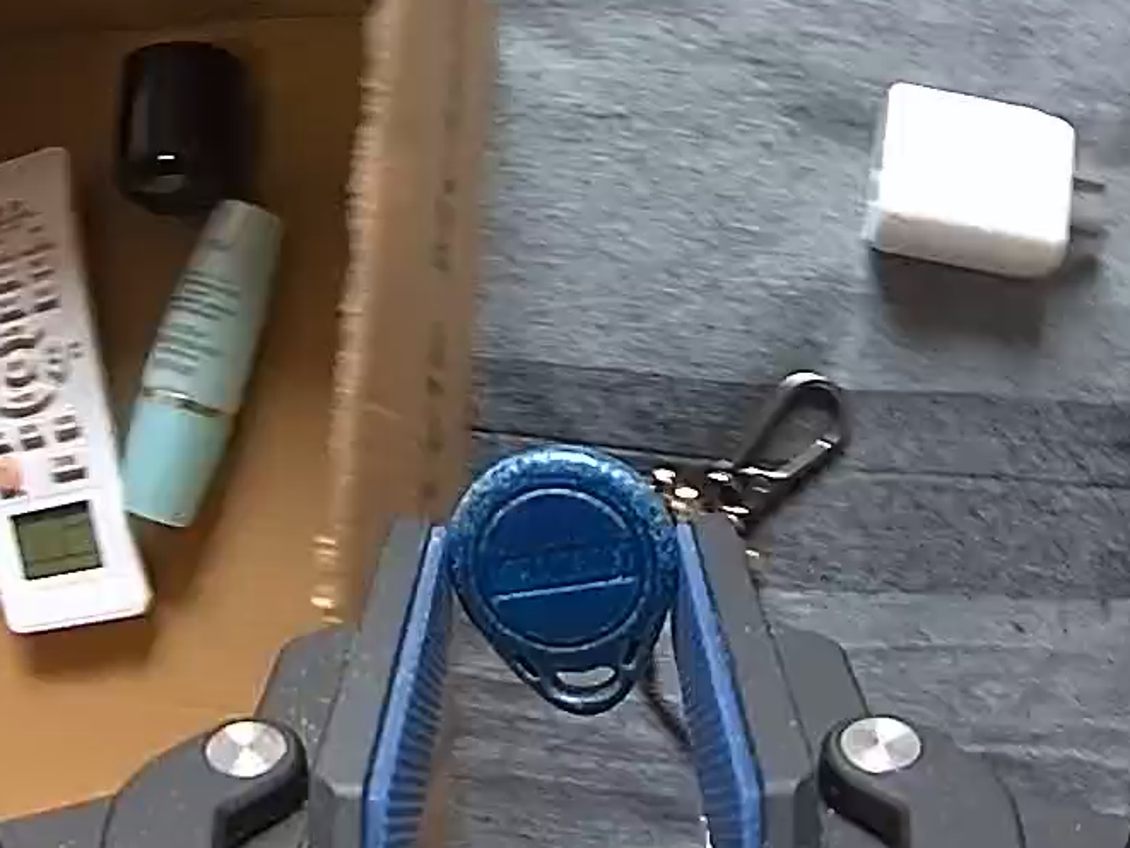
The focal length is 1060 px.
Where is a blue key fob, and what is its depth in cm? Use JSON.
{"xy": [563, 570], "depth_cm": 11.7}
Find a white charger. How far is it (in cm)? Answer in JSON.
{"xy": [975, 180], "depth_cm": 25.4}
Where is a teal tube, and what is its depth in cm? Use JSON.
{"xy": [202, 366], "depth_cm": 26.2}
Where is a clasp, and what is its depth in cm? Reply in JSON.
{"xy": [780, 440], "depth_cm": 26.6}
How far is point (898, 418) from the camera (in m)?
0.263
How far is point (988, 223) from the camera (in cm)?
25.1
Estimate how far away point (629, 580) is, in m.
0.117
